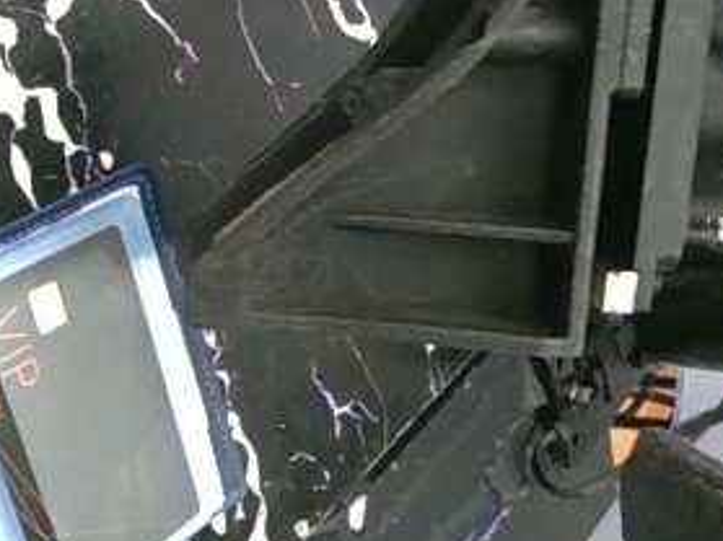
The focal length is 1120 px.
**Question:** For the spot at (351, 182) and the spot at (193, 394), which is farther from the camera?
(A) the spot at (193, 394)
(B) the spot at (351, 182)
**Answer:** A

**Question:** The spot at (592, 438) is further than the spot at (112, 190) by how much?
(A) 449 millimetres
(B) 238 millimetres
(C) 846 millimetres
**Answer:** B

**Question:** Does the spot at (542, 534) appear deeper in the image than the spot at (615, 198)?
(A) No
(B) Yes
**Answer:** B

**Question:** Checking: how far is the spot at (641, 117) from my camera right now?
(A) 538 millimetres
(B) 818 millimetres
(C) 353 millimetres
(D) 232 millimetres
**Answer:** D

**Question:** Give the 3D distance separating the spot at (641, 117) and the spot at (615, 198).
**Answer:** 18 millimetres

